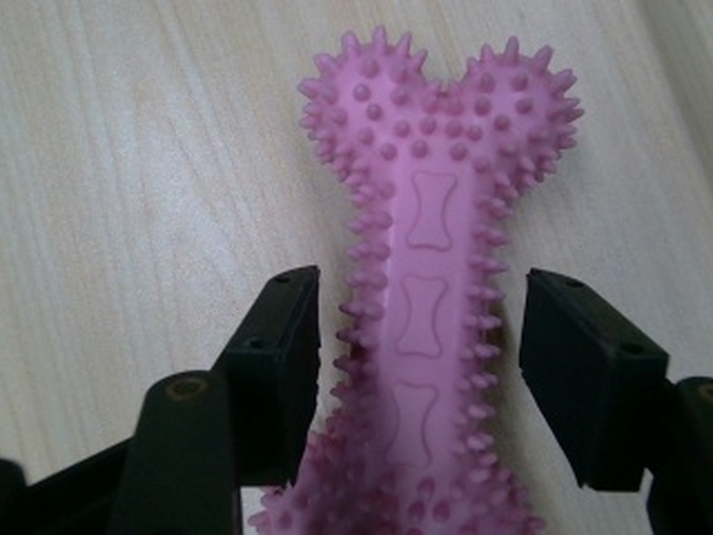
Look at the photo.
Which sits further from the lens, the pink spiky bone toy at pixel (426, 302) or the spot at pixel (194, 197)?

The spot at pixel (194, 197) is further.

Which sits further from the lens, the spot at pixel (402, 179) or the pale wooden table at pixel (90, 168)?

The pale wooden table at pixel (90, 168) is further.

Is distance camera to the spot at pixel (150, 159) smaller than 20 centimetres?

yes

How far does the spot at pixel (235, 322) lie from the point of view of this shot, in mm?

It's about 125 millimetres away.

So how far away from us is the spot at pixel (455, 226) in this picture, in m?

Close to 0.096 metres.

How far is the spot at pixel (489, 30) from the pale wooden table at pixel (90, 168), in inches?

~4.4 inches

